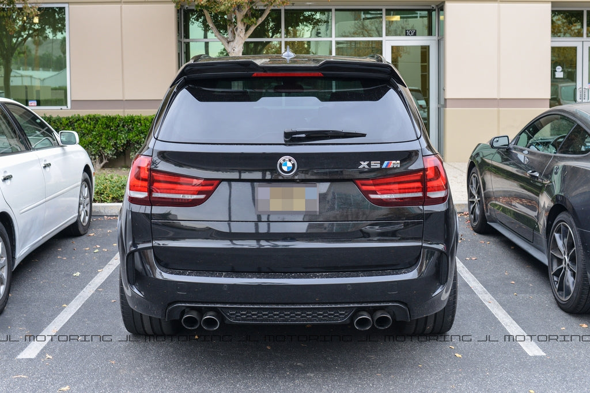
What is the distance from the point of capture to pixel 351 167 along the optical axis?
352cm

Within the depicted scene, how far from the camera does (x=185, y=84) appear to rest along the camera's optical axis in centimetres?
389

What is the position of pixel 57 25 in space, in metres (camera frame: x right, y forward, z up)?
(-4.72, 13.71, 3.42)

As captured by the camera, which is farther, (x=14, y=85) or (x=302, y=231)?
(x=14, y=85)

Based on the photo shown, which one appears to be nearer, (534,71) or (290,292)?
(290,292)

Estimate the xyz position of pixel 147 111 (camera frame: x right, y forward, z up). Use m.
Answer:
(-2.94, 13.71, 1.70)

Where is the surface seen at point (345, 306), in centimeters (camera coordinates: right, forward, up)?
(26, 355, -57)

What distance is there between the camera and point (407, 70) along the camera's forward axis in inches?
586

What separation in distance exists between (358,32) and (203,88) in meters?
11.4

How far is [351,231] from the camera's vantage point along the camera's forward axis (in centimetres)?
352

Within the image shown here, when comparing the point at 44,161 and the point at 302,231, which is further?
the point at 44,161

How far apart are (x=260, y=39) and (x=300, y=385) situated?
1170 centimetres

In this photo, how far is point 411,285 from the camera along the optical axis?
11.7 ft

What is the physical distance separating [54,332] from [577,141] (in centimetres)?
407

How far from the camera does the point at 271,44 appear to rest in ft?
48.2

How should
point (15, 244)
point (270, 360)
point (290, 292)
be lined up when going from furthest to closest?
point (15, 244)
point (270, 360)
point (290, 292)

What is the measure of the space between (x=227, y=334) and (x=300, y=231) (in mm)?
1417

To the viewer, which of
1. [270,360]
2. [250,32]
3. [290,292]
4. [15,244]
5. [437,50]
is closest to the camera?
[290,292]

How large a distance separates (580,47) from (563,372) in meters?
12.8

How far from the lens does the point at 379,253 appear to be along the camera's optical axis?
354 centimetres

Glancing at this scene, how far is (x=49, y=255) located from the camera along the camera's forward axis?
22.4 ft

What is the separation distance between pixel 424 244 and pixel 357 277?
39 centimetres

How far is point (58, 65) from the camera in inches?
543
